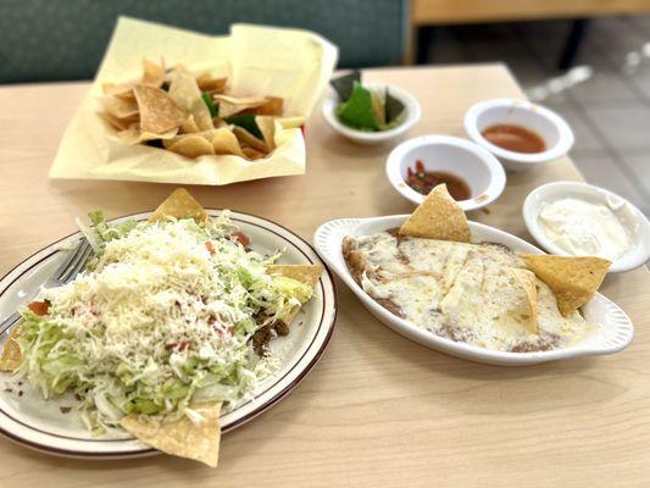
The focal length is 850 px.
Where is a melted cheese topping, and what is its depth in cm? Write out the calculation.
Location: (462, 293)
Endpoints: (350, 242), (582, 334)
Size in pixels = sqrt((582 - 350)**2 + (334 - 242)**2) = 250 px
Physical size ~ 18.2 cm
Depth = focal length * physical size / size in pixels = 850 * 18.2 / 250 = 61.9 cm
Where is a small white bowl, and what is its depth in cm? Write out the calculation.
Location: (448, 162)
Endpoints: (388, 156), (505, 178)
Size in pixels = sqrt((505 - 388)**2 + (178 - 156)**2) = 119 px
Physical size ~ 10.5 cm
Depth = focal length * physical size / size in pixels = 850 * 10.5 / 119 = 75.0 cm
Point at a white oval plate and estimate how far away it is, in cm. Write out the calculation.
Location: (592, 310)
Endpoints: (316, 247), (623, 347)
Size in pixels = sqrt((623 - 316)**2 + (347 - 247)**2) = 323 px
Physical size ~ 22.9 cm
Depth = focal length * physical size / size in pixels = 850 * 22.9 / 323 = 60.3 cm
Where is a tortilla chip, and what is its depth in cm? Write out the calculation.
Location: (182, 434)
Endpoints: (120, 423), (220, 438)
Size in pixels = sqrt((220 - 120)**2 + (438 - 423)**2) = 101 px
Physical size ~ 6.4 cm
Depth = focal length * physical size / size in pixels = 850 * 6.4 / 101 = 53.9 cm
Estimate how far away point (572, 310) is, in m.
0.609
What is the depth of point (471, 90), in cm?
89.5
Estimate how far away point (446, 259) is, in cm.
64.7
